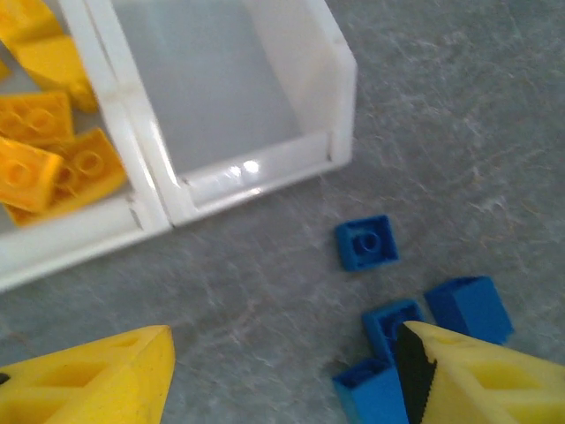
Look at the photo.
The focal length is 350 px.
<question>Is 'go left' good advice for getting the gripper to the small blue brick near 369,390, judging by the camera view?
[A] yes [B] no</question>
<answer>[B]</answer>
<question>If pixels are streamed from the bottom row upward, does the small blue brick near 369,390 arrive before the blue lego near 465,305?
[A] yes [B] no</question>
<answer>[A]</answer>
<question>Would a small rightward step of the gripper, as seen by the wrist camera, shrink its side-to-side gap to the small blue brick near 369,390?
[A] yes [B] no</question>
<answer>[A]</answer>
